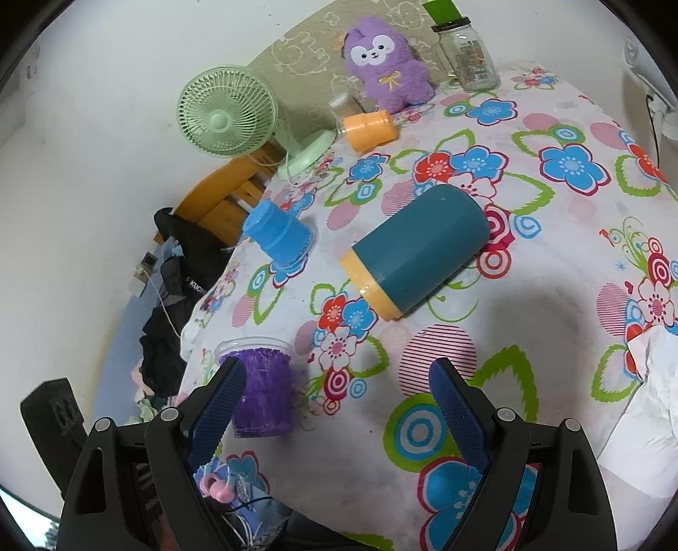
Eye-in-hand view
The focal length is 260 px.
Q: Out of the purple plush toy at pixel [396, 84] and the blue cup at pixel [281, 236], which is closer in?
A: The blue cup
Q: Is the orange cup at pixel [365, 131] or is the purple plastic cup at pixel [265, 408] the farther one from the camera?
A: The orange cup
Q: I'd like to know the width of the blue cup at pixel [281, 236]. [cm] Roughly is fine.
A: Approximately 6 cm
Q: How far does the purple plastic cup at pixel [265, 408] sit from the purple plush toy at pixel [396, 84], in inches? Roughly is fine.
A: Approximately 21 in
